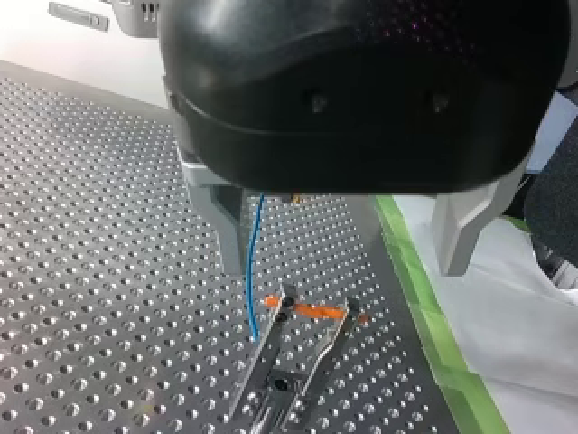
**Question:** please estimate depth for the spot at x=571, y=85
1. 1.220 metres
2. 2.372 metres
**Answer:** 1.

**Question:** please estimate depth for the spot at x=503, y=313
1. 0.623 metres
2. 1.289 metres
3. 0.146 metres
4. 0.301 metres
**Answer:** 1.

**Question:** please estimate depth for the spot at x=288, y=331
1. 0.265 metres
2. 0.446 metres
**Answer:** 2.

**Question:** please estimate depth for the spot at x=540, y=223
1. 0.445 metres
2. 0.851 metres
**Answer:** 2.

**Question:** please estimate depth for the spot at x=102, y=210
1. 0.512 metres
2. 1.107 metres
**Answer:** 1.

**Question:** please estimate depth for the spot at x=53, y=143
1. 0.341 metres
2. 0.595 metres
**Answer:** 2.

